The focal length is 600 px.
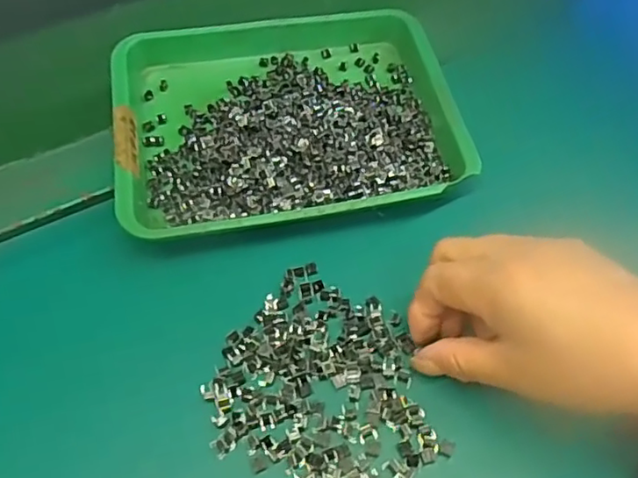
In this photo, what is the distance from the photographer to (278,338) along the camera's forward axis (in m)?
0.314

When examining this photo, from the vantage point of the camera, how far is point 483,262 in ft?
0.869

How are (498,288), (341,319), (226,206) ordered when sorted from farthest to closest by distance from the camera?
(226,206), (341,319), (498,288)

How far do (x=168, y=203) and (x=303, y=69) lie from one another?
141 mm

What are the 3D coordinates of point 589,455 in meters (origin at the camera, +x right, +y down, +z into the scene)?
(0.127, 0.102, 0.281)

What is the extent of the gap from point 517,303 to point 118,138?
25.2cm

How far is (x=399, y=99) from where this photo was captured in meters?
0.411

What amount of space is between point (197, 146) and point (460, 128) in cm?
16.8

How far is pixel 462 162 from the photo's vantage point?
0.365m

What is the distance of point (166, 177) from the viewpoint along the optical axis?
0.371 m

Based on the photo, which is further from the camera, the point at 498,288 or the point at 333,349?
the point at 333,349

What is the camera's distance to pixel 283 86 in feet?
1.344

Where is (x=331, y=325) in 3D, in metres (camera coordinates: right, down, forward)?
(0.007, 0.046, 0.319)

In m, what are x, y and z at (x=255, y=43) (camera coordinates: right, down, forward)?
(-0.046, -0.141, 0.431)

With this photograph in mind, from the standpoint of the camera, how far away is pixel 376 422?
0.950ft

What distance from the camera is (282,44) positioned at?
0.434m

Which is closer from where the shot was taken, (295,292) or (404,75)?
(295,292)

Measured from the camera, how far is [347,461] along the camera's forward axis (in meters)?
0.278

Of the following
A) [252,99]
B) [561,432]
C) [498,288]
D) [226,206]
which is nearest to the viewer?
[498,288]

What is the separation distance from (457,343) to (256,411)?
10.3 cm

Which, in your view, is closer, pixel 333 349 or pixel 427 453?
pixel 427 453

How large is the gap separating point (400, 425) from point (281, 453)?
5.8cm
